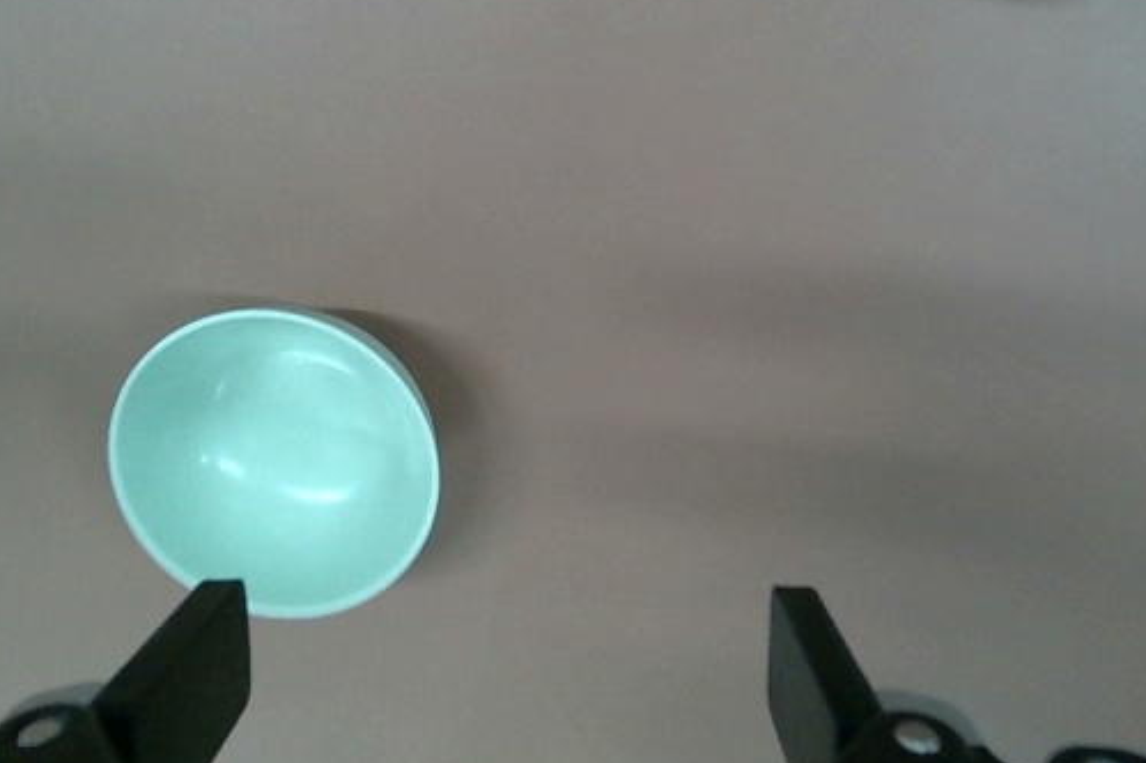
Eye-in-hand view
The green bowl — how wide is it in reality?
about 13.3 cm
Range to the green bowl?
about 40.9 cm
